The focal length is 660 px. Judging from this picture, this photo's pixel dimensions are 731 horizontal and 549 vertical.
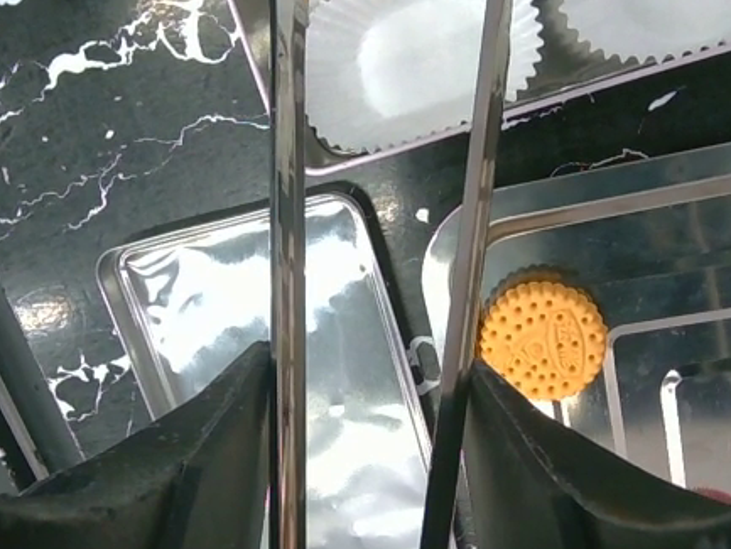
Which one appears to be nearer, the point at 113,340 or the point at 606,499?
the point at 606,499

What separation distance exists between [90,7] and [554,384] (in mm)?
234

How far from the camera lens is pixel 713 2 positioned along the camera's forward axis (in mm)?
192

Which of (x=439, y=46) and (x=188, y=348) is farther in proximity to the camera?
(x=188, y=348)

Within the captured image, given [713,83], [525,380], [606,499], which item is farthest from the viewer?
[525,380]

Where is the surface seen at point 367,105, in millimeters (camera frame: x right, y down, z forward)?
(1, -62, 243)

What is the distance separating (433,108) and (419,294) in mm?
75

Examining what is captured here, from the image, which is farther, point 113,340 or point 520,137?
point 113,340

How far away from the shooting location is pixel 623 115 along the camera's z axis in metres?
0.24

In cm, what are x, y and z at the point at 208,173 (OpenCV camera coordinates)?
(-6.4, -4.1, 27.1)

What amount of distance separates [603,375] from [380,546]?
131 mm

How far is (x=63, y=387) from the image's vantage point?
12.42 inches

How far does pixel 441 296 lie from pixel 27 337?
196 millimetres

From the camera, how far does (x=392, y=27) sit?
0.23 m

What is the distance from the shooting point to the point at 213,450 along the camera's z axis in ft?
0.30

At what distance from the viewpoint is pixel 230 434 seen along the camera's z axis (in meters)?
0.10

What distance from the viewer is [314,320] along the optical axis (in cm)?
28.0

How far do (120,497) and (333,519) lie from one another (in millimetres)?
252

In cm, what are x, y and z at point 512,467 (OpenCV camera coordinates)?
(2.0, 2.6, 8.7)

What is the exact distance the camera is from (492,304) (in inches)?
10.29

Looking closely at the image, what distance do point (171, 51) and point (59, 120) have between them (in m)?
0.06

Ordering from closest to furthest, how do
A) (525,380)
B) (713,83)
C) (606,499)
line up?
(606,499) < (713,83) < (525,380)

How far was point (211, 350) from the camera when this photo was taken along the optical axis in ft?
0.97
